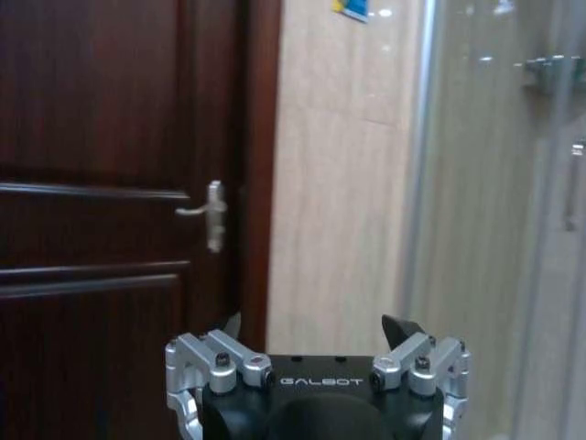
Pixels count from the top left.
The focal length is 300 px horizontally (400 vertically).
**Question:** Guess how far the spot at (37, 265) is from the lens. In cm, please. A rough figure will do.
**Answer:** 65

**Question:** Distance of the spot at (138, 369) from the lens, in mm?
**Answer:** 770

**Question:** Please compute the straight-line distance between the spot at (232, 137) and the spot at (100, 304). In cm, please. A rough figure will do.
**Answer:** 45

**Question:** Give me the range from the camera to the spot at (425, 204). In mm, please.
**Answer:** 963

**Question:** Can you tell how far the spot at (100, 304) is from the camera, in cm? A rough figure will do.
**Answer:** 71

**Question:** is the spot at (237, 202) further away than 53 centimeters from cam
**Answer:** Yes.

